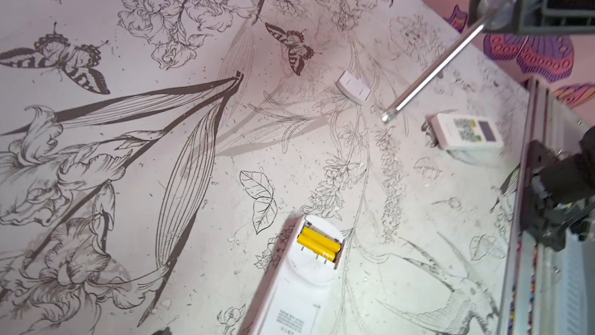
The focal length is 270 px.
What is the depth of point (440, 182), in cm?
38.3
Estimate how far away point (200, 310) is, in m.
0.229
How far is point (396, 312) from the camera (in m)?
0.288
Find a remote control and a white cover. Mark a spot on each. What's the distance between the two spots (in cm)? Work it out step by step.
Remote control: at (286, 307), depth ≈ 23.7 cm
White cover: at (354, 85), depth ≈ 39.3 cm
Difference across the image ≈ 26.1 cm
Depth difference = 39.3 - 23.7 = 15.6 cm
Distance = sqrt(difference across the image^2 + depth difference^2) = sqrt(26.1^2 + 15.6^2) = 30.4 cm
